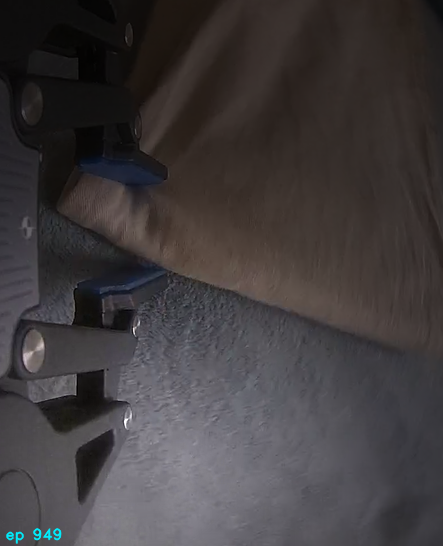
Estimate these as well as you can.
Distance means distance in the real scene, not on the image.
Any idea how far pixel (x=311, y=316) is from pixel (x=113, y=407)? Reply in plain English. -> Pixel (x=113, y=407) lies at a distance from pixel (x=311, y=316) of about 0.126 m.
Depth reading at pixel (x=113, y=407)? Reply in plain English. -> Pixel (x=113, y=407) has a depth from the camera of 0.086 m.
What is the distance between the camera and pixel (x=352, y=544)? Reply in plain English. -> From the viewpoint of this photo, pixel (x=352, y=544) is 0.201 m away.
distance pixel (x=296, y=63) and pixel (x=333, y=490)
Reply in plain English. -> distance from pixel (x=296, y=63) to pixel (x=333, y=490) is roughly 0.232 m
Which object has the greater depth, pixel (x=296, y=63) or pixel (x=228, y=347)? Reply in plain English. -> Between pixel (x=296, y=63) and pixel (x=228, y=347), the more distant from the lens is pixel (x=296, y=63).
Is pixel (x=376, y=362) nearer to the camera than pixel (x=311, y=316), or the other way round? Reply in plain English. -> Comparing how far pixel (x=311, y=316) and pixel (x=376, y=362) are from the camera, the nearer is pixel (x=311, y=316).
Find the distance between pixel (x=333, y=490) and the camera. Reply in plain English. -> Pixel (x=333, y=490) sits 0.199 m from the camera.
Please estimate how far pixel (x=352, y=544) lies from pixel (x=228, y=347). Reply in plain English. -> The estimated distance from pixel (x=228, y=347) to pixel (x=352, y=544) is 0.148 m.
